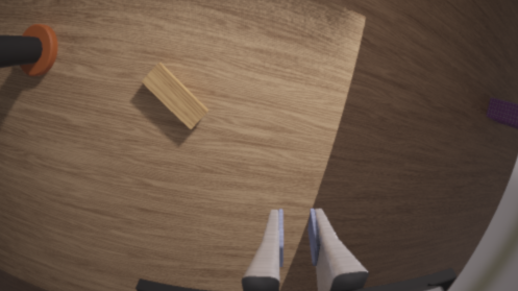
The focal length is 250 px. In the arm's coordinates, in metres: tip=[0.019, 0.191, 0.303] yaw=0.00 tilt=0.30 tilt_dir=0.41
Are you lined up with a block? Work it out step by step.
Block: at (174, 95)
Spot straight below the gripper: (234, 111)
Error right in the picture ≈ -0.093 m
Error up in the picture ≈ 0.035 m
Picture right, in the arm's axes = (cos(yaw), sin(yaw)) = (cos(0.00), sin(0.00)) = (1.000, 0.000)
Picture up, in the arm's axes = (-sin(yaw), cos(yaw)) = (0.000, 1.000)
Move = error right × picture right + error up × picture up = -0.093 × (1.000, 0.000) + 0.035 × (0.000, 1.000) = (-0.093, 0.035) m
Target = tip + move = (0.019, 0.191) + (-0.093, 0.035) = (-0.074, 0.226) m
Distance to move = √((-0.093)² + 0.035²) = 0.099 m
Lined up (within 0.02 m)? 0.099 ≥ 0.02, so no
